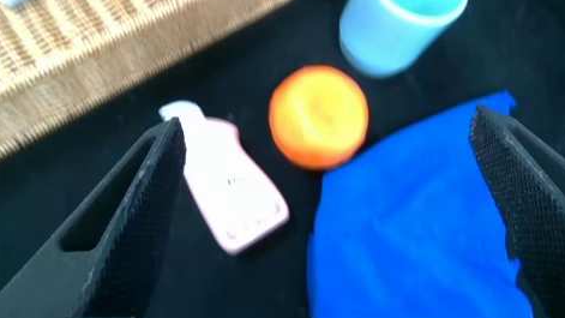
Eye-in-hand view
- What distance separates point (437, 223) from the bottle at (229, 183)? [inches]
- 5.8 in
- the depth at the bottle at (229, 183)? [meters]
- 0.268 m
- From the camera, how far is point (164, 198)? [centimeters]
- 10.4 cm
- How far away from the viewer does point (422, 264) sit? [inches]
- 10.5 in
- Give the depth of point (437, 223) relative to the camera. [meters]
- 0.273 m
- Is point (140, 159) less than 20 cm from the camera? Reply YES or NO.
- YES
